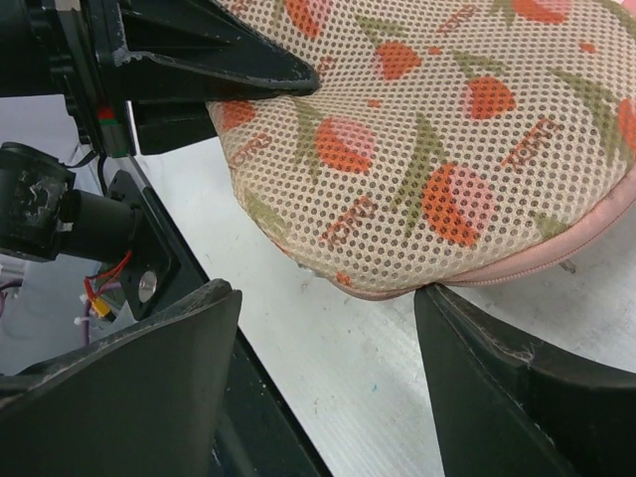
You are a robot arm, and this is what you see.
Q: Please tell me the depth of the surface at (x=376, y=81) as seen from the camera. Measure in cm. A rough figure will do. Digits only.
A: 17
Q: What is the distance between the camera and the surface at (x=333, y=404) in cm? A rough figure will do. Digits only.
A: 24
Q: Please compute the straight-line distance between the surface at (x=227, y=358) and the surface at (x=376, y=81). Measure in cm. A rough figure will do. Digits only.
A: 12
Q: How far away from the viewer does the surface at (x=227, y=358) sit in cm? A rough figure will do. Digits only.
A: 14
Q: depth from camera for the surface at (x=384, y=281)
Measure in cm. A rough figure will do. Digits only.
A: 14
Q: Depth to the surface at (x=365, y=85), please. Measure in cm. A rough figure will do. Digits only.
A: 18
